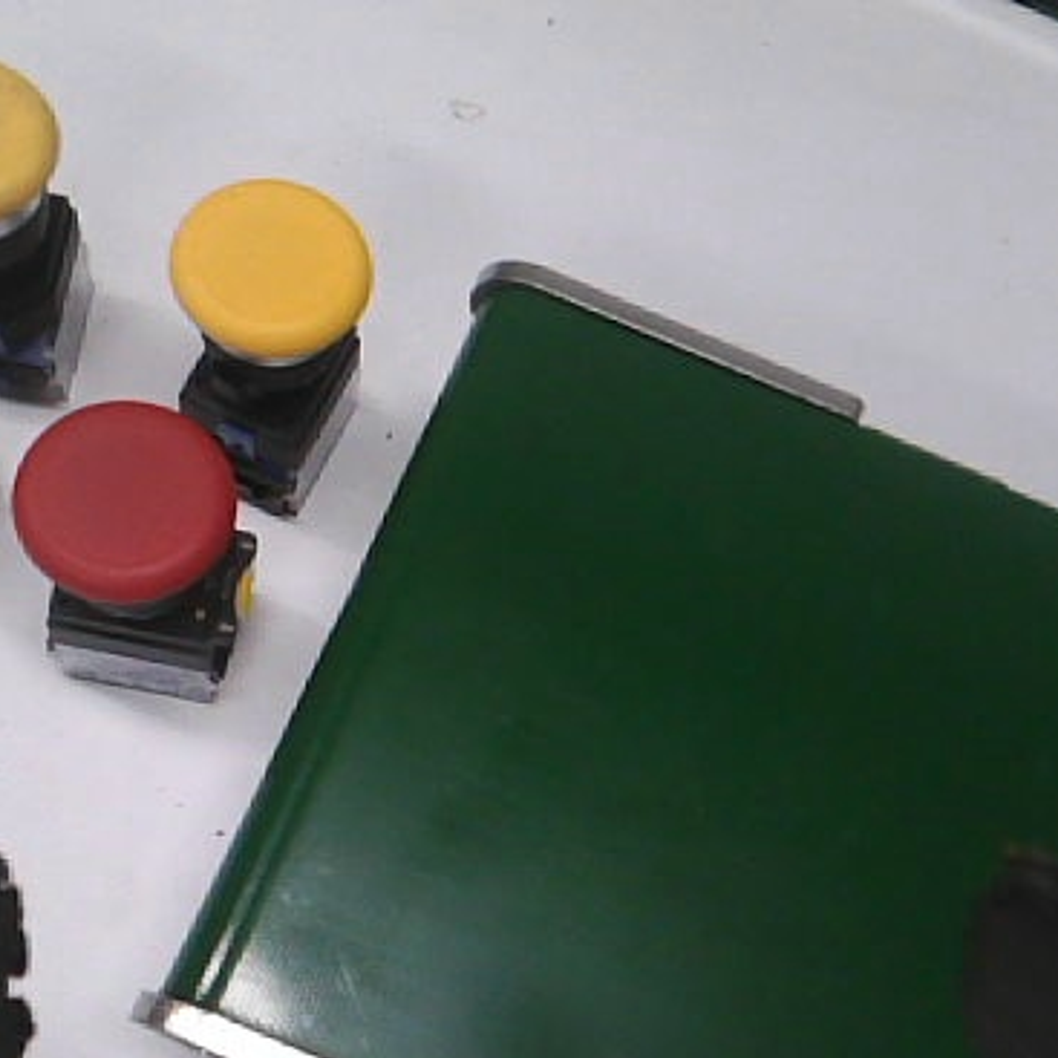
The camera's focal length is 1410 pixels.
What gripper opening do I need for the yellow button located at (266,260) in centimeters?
About 3.7 cm.

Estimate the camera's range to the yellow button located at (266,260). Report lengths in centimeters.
About 27.0 cm.

